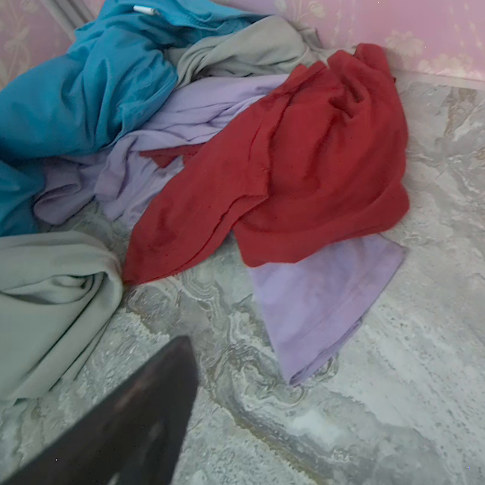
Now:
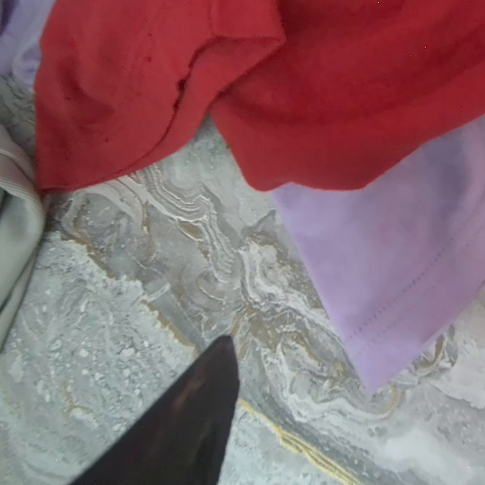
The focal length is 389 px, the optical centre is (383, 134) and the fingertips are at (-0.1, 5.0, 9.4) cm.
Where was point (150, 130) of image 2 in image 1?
[196, 245]
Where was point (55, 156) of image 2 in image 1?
[136, 263]
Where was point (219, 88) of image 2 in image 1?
[238, 216]
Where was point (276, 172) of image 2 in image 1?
[259, 255]
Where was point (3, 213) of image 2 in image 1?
[98, 293]
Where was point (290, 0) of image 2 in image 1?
[272, 183]
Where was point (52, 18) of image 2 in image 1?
[163, 189]
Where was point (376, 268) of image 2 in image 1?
[300, 316]
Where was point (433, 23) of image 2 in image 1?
[329, 194]
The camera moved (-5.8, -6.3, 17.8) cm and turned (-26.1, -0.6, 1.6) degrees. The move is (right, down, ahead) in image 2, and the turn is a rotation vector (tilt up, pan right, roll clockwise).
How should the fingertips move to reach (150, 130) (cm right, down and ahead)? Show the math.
Match in image 1: (196, 245)
Lens distortion: small, but non-square pixels can throw off triangulation
Depth ≈ 17.6 cm
Right of the camera = (x − centre x) × depth ÷ focal length = (150 − 383) × 17.6 ÷ 389 = -10.5 cm
Down from the camera = (y − centre y) × depth ÷ focal length = (130 − 134) × 17.6 ÷ 389 = -0.2 cm
From the fingertips = (right, down, depth) − fingertips = (-10.5, -0.2, 17.6) − (-0.1, 5.0, 9.4) = (-10.4, -5.2, 8.2) cm
Between the fingers? no
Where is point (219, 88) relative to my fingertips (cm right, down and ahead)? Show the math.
Match in image 1: (238, 216)
Lens distortion: small, but non-square pixels can throw off triangulation
Depth ≈ 11.4 cm
Right of the camera = (x − centre x) × depth ÷ focal length = (219 − 383) × 11.4 ÷ 389 = -4.8 cm
Down from the camera = (y − centre y) × depth ÷ focal length = (88 − 134) × 11.4 ÷ 389 = -1.3 cm
From the fingertips = (right, down, depth) − fingertips = (-4.8, -1.3, 11.4) − (-0.1, 5.0, 9.4) = (-4.7, -6.3, 2.0) cm
Between the fingers? no
